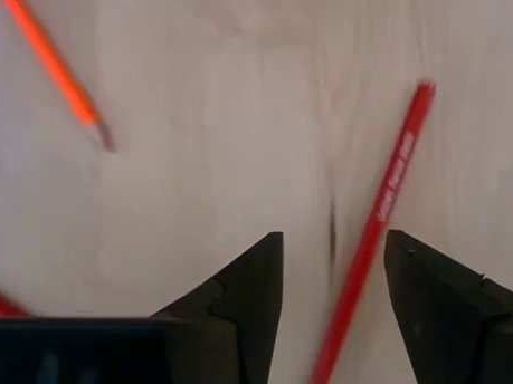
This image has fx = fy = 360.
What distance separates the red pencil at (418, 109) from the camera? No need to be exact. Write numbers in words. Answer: fifteen centimetres
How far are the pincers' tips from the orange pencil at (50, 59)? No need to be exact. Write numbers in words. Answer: fifteen centimetres
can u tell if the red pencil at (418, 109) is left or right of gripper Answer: right
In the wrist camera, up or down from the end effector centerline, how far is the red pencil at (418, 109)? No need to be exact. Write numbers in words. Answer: up by three centimetres
